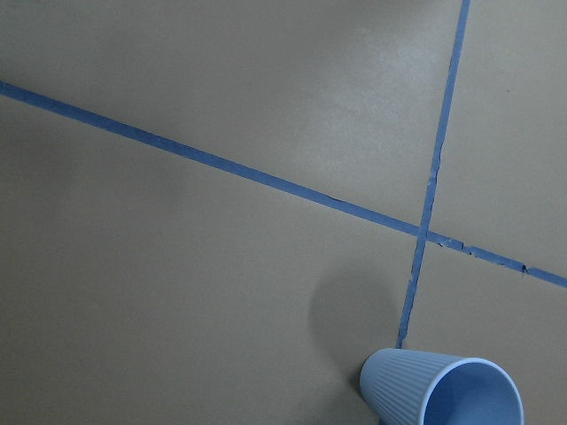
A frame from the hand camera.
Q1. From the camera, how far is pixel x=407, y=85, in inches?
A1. 16.2 inches

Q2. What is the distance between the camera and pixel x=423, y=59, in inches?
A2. 16.5 inches

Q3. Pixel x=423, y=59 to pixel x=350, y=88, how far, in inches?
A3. 3.6 inches

